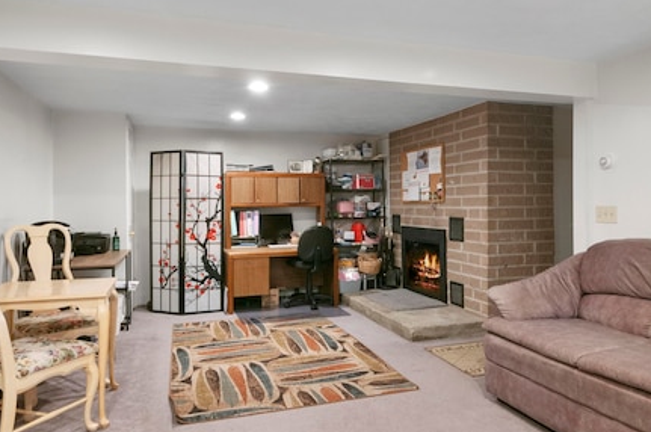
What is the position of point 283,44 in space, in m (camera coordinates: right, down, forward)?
(-0.25, -1.02, 2.68)

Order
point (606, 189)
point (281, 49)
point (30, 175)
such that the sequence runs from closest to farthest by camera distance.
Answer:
1. point (281, 49)
2. point (606, 189)
3. point (30, 175)

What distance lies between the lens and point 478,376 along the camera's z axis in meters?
3.40

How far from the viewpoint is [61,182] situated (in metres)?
4.88

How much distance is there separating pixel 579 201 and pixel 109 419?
11.7ft

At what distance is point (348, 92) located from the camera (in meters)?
3.99

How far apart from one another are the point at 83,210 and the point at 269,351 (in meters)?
2.57

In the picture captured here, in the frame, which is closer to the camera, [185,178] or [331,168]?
[185,178]

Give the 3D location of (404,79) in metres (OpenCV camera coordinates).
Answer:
(0.51, -0.88, 2.92)

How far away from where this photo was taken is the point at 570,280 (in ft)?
10.5

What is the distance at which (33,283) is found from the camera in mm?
3013

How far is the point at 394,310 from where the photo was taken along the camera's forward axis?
492 centimetres

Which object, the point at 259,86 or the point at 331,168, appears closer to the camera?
the point at 259,86

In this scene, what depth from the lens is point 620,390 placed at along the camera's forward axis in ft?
7.06

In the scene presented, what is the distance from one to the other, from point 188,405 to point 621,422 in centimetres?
236

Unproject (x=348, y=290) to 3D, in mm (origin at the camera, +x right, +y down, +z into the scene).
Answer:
(293, 950, 6043)

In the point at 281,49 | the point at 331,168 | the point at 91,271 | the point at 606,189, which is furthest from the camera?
the point at 331,168

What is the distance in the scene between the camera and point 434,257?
5464 millimetres

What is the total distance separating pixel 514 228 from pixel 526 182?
1.64 ft

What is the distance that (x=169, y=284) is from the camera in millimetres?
5423

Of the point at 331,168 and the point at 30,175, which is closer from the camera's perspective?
the point at 30,175

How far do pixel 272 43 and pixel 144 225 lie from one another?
12.6 ft

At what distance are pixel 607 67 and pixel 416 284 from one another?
3.26 m
